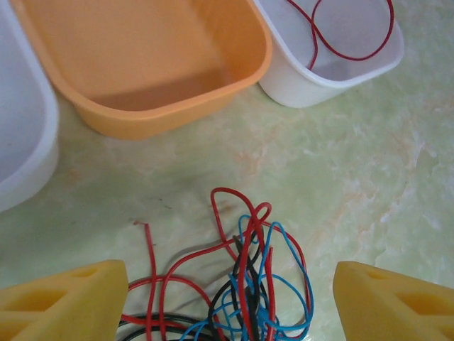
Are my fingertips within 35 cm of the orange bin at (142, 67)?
Yes
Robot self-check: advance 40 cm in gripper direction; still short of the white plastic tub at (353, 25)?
No
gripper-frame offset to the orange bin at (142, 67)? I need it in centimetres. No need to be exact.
8 left, 3 up, 19 forward
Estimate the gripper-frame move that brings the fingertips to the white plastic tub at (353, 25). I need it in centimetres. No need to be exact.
14 right, 6 up, 30 forward
